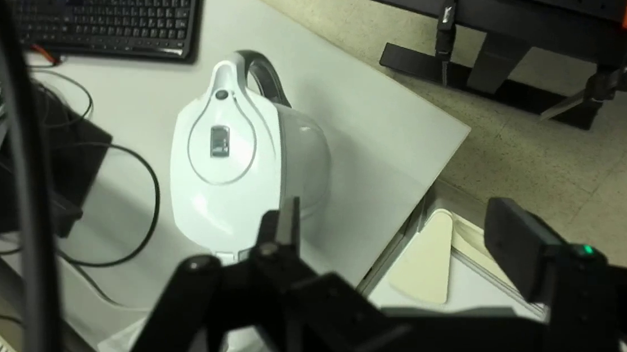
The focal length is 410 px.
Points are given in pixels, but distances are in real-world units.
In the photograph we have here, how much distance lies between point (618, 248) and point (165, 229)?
4.482 ft

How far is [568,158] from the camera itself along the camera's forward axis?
135.2cm

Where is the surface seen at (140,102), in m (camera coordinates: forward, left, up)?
(0.858, 0.356, 0.152)

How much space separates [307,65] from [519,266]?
654 mm

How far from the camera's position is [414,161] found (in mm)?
689

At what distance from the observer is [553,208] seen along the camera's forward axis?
53.79 inches

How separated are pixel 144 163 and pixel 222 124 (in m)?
0.438

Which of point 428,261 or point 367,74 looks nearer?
point 428,261

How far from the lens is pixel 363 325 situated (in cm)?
8.5

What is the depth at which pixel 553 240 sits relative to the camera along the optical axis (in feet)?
0.427

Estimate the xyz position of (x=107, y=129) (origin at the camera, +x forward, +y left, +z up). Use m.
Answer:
(0.885, 0.437, 0.099)

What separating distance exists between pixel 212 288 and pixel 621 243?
1.582 metres

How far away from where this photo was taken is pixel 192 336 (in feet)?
0.286

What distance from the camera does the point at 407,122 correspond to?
693 mm

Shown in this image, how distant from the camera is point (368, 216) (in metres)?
0.712

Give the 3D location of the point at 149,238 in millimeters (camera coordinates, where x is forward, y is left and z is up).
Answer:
(833, 329, -125)

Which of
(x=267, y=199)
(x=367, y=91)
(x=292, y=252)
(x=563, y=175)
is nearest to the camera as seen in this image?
(x=292, y=252)

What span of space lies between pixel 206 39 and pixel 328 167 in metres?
0.354

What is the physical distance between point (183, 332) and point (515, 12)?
1.894 feet

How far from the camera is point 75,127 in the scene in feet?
2.933

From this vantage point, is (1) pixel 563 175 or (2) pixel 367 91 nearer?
(2) pixel 367 91

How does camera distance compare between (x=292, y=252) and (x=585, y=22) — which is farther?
(x=585, y=22)

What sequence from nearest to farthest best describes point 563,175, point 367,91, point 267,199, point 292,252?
point 292,252 → point 267,199 → point 367,91 → point 563,175
